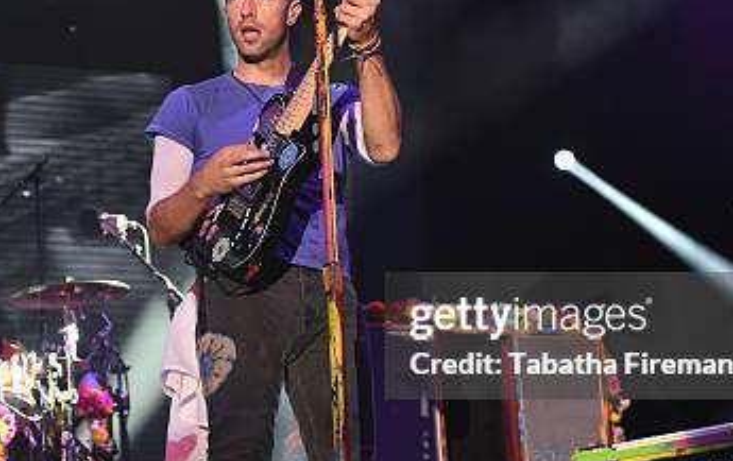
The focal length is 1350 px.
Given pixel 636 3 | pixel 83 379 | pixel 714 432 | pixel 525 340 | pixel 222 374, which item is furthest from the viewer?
pixel 636 3

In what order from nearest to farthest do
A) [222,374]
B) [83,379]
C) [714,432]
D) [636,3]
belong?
[222,374], [714,432], [83,379], [636,3]

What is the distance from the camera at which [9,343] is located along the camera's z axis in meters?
7.28

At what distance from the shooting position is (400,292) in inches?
328

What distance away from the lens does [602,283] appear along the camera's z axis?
8308mm

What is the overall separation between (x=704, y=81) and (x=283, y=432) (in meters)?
5.39

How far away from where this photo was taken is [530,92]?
8786 mm

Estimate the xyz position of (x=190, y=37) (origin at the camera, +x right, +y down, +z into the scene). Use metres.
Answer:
(-1.22, -1.34, 9.28)

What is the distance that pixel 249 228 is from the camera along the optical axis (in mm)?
3058

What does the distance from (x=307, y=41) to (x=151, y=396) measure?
259cm

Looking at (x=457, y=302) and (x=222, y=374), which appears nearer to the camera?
(x=222, y=374)

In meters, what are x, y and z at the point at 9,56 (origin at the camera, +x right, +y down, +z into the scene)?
(-2.39, -1.17, 8.89)

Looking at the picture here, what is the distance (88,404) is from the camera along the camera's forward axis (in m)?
6.33

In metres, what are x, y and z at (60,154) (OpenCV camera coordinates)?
(-2.04, -0.51, 8.90)

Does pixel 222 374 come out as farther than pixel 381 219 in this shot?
No

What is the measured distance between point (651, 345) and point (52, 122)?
4139mm

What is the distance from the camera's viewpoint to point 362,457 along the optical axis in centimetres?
304

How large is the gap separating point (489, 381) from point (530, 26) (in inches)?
170

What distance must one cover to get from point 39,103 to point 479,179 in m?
2.98

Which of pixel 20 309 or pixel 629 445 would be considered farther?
pixel 20 309

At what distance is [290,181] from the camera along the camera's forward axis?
306 centimetres

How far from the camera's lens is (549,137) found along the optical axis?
28.6 feet

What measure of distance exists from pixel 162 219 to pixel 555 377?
2381 millimetres
